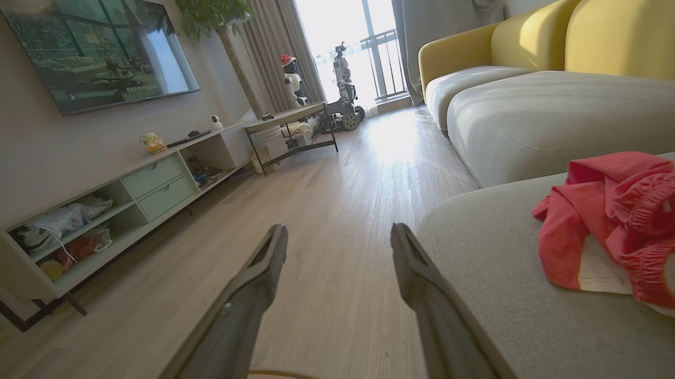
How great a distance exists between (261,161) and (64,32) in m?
1.47

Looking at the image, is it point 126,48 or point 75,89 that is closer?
point 75,89

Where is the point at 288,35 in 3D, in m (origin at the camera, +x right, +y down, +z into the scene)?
(-0.626, -2.042, 3.437)

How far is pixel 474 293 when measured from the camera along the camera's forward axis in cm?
29.4

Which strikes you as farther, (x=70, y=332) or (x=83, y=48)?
(x=83, y=48)

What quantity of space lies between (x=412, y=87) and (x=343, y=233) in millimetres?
2847

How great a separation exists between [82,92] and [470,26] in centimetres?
358.4

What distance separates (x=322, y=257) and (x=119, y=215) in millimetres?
1338

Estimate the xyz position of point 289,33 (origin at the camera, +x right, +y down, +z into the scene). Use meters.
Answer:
(-0.610, -2.056, 3.425)

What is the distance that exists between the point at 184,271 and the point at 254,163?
4.454 ft

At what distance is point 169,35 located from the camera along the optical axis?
221.0cm

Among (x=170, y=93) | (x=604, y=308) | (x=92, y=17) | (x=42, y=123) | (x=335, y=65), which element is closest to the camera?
(x=604, y=308)

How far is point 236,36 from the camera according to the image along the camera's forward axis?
3086 millimetres

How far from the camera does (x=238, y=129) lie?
7.808 ft

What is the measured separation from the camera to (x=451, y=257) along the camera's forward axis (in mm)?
365

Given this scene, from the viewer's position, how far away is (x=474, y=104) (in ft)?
3.62

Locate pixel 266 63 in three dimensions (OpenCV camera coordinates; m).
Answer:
(-0.934, -1.689, 3.506)

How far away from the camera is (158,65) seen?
2.06m

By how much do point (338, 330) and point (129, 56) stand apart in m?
2.31

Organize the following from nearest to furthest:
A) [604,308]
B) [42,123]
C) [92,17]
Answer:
1. [604,308]
2. [42,123]
3. [92,17]

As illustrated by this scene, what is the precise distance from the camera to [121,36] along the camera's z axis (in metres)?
1.80

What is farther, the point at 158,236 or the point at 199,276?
the point at 158,236

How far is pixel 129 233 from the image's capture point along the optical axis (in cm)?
146.7
